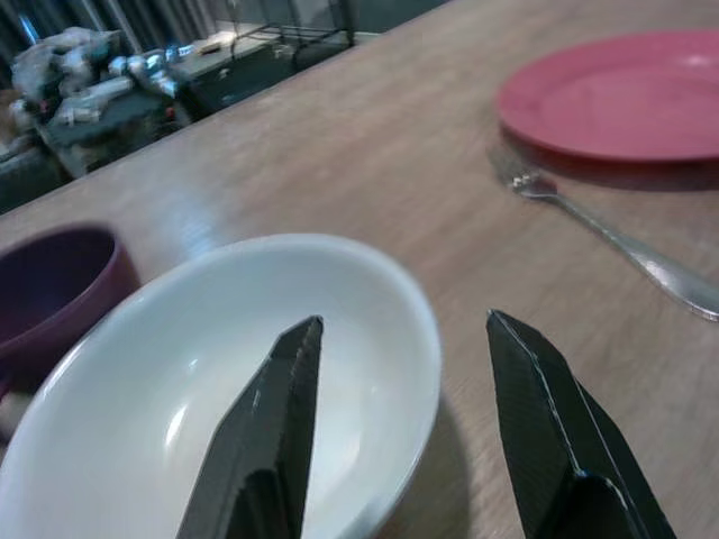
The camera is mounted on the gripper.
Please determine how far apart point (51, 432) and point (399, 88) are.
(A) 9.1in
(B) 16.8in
B

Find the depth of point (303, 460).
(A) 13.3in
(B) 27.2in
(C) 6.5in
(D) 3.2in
D

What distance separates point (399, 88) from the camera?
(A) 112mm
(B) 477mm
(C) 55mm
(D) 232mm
B

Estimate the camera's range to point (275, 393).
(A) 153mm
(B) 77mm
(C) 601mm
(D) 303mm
B

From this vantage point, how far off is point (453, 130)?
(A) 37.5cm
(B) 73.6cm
A

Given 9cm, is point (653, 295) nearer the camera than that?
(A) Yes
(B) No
B

